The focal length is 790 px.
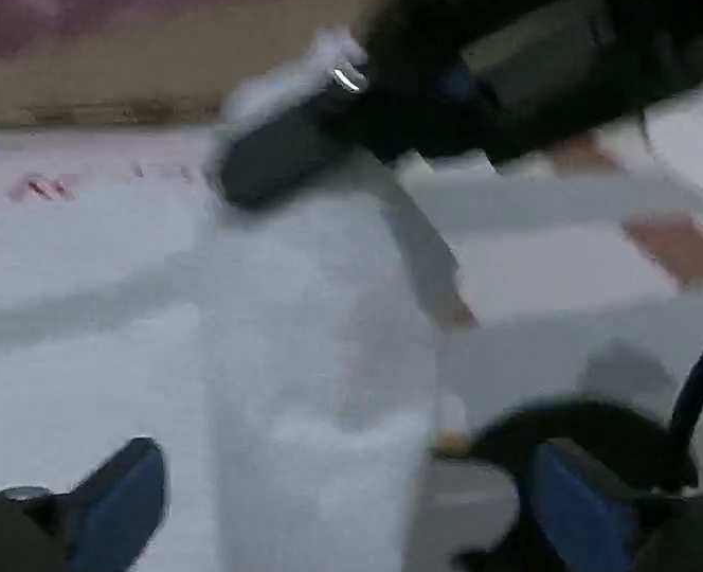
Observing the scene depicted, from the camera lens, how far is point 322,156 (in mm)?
182

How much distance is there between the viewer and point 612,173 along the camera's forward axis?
533 mm

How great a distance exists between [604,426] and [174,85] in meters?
0.349

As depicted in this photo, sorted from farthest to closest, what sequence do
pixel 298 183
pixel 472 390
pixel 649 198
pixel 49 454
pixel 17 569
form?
pixel 649 198 > pixel 472 390 > pixel 49 454 > pixel 298 183 > pixel 17 569

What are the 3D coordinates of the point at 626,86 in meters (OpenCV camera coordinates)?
(0.068, -0.049, 0.184)

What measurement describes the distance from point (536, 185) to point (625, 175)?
84 mm

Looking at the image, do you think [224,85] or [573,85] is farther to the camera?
[224,85]

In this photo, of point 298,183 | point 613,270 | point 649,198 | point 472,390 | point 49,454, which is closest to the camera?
point 298,183

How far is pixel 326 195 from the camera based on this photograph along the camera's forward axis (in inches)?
7.41

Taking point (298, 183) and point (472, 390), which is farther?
point (472, 390)

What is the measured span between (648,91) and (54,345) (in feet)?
0.805

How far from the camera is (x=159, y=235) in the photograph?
0.391 metres

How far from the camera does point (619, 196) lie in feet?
1.658

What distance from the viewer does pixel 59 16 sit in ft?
1.454

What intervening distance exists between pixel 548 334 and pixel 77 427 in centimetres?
21.7

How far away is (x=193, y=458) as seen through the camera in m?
0.273

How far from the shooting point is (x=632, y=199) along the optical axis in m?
0.505

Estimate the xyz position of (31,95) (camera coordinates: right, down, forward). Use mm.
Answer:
(-207, -122, 472)

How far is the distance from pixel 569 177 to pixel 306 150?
0.372 metres

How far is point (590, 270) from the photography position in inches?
16.63

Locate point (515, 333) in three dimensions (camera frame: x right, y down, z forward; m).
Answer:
(0.077, 0.022, 0.366)

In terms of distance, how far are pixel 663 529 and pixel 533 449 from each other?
0.723 ft

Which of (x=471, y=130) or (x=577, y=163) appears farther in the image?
(x=577, y=163)
